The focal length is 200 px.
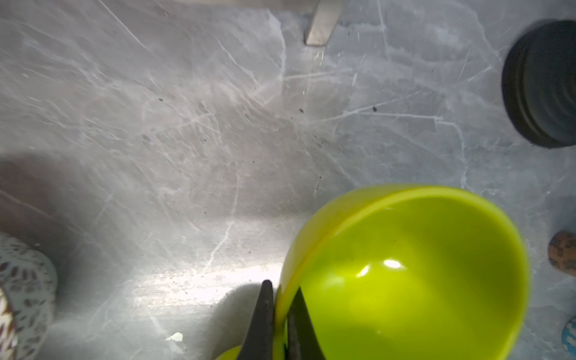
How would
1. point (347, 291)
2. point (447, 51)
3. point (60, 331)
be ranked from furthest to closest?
point (447, 51) → point (60, 331) → point (347, 291)

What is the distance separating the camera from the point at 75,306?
16.2 centimetres

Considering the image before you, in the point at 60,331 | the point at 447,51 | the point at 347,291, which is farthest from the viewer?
the point at 447,51

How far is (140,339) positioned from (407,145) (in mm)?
284

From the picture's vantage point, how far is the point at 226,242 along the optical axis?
0.573 feet

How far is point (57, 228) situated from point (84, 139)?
6.9cm

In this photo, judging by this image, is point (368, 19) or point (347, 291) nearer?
point (347, 291)

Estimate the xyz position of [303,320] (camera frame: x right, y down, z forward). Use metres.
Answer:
(0.007, 0.046, 0.069)

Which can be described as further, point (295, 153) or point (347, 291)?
point (295, 153)

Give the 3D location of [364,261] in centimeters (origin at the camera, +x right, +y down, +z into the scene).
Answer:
(5.8, 5.6, 14.1)

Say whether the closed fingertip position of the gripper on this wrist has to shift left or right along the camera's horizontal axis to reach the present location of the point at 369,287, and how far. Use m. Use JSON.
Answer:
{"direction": "right", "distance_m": 0.059}

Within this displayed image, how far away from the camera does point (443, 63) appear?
0.645 ft

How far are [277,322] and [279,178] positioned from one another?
117 millimetres

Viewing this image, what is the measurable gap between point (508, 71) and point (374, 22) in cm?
14.2

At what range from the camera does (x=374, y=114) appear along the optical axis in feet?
0.619

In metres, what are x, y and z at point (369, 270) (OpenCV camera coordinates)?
(0.061, 0.062, 0.141)

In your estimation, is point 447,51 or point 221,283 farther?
point 447,51

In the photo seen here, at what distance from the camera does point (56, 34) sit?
161mm

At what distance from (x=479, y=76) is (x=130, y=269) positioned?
0.363 meters

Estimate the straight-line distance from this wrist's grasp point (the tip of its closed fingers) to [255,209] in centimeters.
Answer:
8.9

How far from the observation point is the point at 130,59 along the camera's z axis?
0.166 metres

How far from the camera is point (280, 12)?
0.587ft

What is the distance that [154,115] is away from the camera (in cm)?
16.8

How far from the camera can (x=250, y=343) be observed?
61 millimetres

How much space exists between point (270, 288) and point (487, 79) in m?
0.275

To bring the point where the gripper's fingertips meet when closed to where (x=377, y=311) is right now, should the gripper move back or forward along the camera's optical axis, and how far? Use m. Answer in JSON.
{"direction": "forward", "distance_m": 0.037}

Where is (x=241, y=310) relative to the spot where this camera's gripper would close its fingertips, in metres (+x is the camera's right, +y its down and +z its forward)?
(-0.036, 0.059, 0.081)
